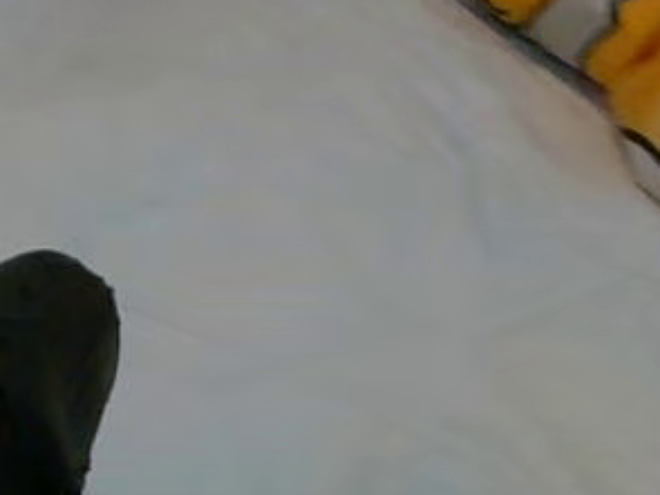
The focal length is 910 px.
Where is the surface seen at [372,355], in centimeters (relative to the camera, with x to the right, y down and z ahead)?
(1.7, 4.2, 35.5)

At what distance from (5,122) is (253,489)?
248mm

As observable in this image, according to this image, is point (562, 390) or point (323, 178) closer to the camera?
point (562, 390)

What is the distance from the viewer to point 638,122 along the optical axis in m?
0.442

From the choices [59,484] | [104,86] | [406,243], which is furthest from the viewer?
[104,86]

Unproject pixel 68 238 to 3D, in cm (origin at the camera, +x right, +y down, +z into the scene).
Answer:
(-11.3, -0.4, 39.6)

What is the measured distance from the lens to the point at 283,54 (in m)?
0.532

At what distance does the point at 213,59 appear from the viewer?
525mm

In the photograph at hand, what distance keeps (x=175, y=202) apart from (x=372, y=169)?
9.8 cm

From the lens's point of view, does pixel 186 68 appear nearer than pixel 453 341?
No

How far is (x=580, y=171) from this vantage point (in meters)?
0.455

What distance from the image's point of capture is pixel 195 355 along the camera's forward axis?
0.351 m

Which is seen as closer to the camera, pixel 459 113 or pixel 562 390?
pixel 562 390

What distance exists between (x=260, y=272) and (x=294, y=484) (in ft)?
0.334

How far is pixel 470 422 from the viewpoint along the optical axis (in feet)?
1.096

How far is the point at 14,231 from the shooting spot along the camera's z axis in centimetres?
39.7

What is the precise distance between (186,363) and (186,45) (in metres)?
0.250

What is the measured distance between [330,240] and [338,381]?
0.264ft

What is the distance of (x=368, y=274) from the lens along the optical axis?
38.9 centimetres

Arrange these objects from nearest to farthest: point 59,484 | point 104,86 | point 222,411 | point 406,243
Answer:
point 59,484
point 222,411
point 406,243
point 104,86

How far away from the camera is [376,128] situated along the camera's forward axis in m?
0.477

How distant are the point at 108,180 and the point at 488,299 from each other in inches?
7.31

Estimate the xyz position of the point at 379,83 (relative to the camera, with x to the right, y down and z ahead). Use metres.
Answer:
(0.028, -0.092, 0.513)
